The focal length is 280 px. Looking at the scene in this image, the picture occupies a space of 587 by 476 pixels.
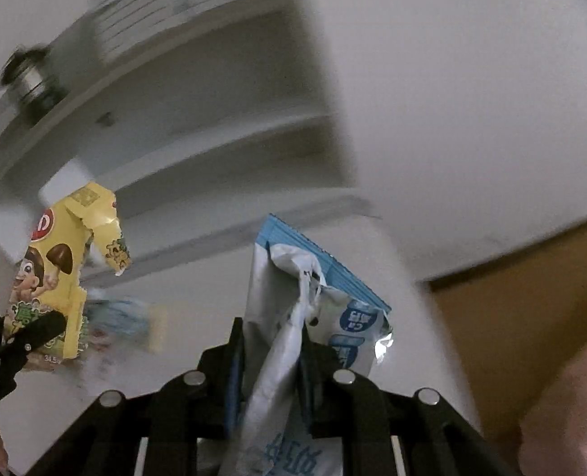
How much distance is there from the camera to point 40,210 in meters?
0.475

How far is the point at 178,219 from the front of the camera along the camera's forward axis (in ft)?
1.592

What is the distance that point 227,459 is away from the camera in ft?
0.237

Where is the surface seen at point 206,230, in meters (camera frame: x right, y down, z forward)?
(-0.139, -0.013, 0.431)

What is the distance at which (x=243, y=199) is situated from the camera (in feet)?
1.529

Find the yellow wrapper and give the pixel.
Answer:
(56, 274)

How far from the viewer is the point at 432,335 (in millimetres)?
219

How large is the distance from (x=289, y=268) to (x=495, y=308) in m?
1.044

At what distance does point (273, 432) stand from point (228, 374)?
31mm

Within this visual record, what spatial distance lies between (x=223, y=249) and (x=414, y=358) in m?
0.285

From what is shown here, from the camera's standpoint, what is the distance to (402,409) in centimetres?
6.8

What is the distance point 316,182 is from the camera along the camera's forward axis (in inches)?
17.56

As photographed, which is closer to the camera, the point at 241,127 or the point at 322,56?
the point at 322,56

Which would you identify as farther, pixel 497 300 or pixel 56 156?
pixel 497 300

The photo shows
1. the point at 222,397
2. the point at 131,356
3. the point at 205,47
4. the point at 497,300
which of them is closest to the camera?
the point at 222,397

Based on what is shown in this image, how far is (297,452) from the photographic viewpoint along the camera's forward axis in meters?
0.090

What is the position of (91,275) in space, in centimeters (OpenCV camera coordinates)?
(-39.6, 6.8, 44.0)

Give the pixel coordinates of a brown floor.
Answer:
(514, 279)

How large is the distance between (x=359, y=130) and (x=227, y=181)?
0.906 feet
